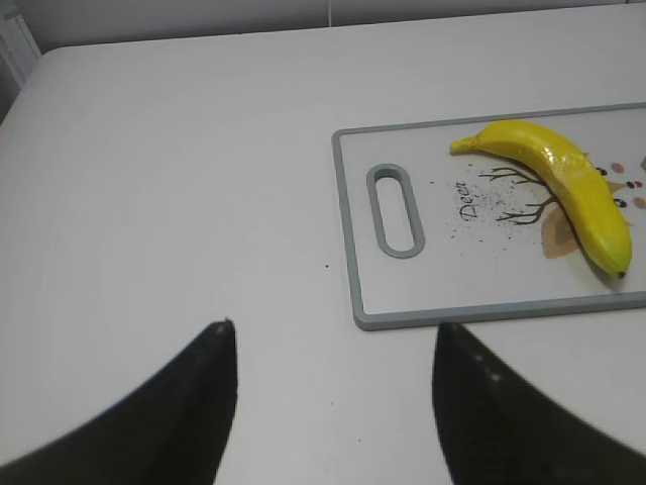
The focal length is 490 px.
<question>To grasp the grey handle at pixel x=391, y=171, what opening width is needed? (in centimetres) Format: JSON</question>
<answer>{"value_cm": 4.1}</answer>
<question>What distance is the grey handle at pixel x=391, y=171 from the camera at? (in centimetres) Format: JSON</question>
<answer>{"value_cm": 47.4}</answer>
